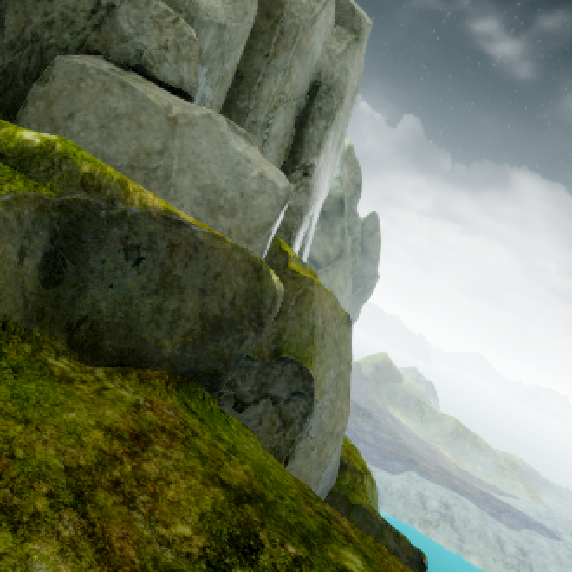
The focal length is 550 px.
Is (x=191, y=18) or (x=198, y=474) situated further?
(x=191, y=18)

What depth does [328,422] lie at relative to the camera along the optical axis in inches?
535

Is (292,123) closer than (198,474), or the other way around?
(198,474)

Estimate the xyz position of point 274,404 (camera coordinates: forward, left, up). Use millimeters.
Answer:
(12258, 308, -2628)

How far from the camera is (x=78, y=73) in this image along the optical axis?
25.9ft

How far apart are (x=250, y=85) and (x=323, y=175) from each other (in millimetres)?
5118

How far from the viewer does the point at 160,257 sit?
145 inches

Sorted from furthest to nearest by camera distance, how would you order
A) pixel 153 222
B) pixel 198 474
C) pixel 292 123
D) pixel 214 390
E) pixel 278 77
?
pixel 292 123 > pixel 278 77 > pixel 214 390 > pixel 153 222 > pixel 198 474

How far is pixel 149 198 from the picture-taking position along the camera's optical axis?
11.9ft

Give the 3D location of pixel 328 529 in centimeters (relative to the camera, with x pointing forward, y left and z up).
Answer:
(342, -24, -150)

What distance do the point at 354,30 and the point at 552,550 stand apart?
5608cm

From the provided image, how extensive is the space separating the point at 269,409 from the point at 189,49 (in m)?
7.42

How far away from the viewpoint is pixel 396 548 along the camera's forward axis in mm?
14785

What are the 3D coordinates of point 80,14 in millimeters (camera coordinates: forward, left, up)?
(8630, 3309, 4329)

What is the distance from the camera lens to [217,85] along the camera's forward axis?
37.3 ft

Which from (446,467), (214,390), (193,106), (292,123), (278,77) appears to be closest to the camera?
(214,390)

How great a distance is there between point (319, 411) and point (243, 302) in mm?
9353

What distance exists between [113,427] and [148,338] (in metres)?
0.94

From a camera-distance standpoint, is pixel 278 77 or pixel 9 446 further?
pixel 278 77

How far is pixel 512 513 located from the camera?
59878mm

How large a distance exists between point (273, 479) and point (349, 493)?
1223 cm

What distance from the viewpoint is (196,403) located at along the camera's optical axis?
12.3ft

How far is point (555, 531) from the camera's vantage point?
60.5 meters
